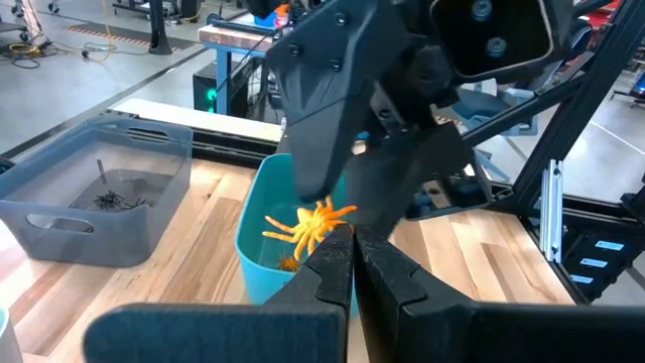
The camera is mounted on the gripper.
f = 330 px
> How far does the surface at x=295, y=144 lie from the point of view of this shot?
11.9 centimeters
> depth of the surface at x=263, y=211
42.0 centimeters
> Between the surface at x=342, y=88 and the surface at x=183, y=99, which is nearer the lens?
the surface at x=342, y=88
